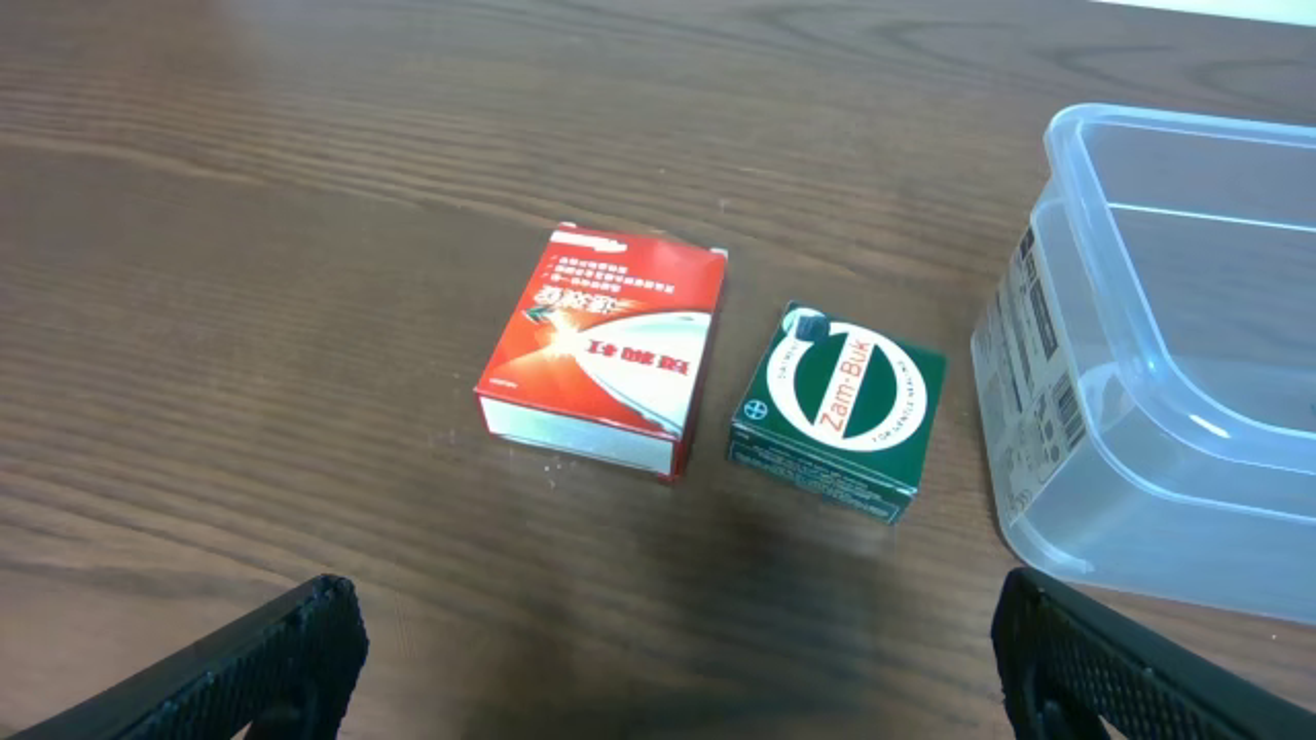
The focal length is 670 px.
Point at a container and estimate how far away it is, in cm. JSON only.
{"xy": [1144, 336], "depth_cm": 15.3}
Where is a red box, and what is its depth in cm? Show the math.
Location: (587, 391)
Edge pixels: (509, 322), (700, 366)
Apparent size = sqrt((700 - 509)^2 + (366 - 322)^2) = 196 px
True size ≈ 6.9 cm
Depth = focal length * true size / apparent size = 670 * 6.9 / 196 = 23.6 cm
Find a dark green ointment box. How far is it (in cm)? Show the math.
Location: (837, 403)
Edge pixels: (754, 375), (928, 444)
Apparent size = sqrt((928 - 754)^2 + (444 - 375)^2) = 187 px
True size ≈ 6.1 cm
Depth = focal length * true size / apparent size = 670 * 6.1 / 187 = 21.9 cm
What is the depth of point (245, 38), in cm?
40.7
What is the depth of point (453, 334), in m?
0.27
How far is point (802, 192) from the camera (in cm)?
33.9
